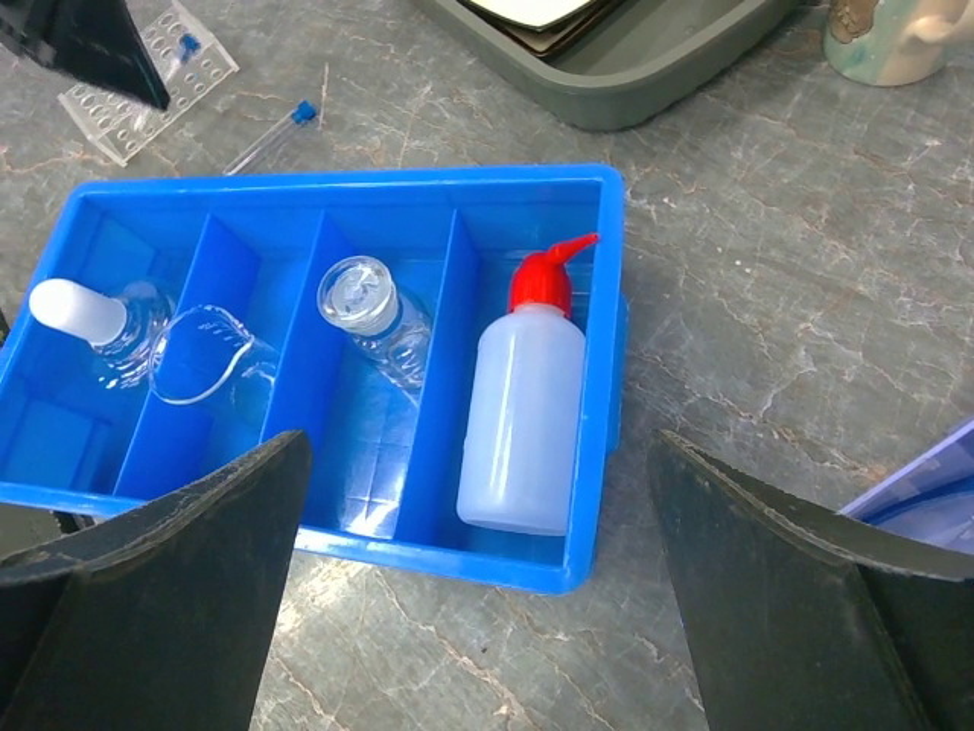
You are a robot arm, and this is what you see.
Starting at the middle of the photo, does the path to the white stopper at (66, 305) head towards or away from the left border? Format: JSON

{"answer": "towards"}

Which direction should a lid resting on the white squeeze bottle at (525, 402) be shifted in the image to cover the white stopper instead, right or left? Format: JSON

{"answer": "left"}

